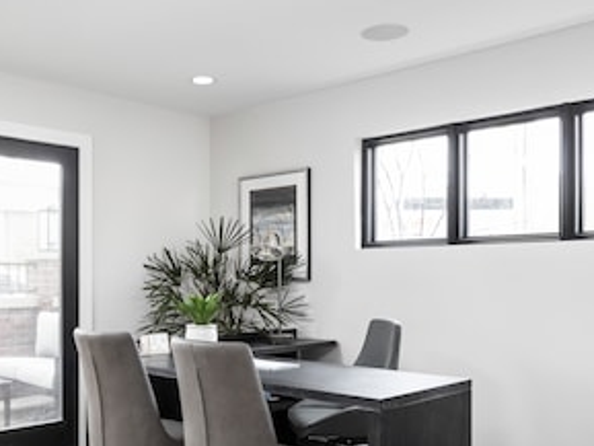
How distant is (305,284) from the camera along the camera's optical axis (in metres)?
5.07

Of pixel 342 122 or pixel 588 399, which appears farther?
pixel 342 122

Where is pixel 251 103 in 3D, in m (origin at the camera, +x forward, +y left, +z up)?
(5.45, 0.36, 0.90)

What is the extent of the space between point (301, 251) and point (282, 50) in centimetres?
150

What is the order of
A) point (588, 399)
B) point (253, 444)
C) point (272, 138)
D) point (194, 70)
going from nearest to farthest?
point (253, 444)
point (588, 399)
point (194, 70)
point (272, 138)

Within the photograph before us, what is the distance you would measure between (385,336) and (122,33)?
2183 mm

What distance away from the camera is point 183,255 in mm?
5447

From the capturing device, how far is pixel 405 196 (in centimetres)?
472

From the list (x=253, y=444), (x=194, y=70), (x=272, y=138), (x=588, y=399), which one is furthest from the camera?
(x=272, y=138)

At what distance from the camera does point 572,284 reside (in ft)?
12.7

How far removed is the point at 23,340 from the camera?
4.39 metres

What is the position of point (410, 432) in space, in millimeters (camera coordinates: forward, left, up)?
(2538, -400, -755)

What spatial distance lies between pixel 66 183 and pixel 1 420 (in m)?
1.62

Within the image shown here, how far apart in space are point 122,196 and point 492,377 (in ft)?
9.16

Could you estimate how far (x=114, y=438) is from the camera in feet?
9.92

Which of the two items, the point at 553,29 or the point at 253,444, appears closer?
the point at 253,444

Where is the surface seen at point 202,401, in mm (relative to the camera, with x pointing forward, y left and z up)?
(2576, 355, -668)

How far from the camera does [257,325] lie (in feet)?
17.1

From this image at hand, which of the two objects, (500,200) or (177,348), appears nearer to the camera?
(177,348)

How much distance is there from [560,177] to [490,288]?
710 mm

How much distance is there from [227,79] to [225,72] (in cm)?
14

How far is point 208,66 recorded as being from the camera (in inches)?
175

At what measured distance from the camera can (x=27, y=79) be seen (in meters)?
4.55
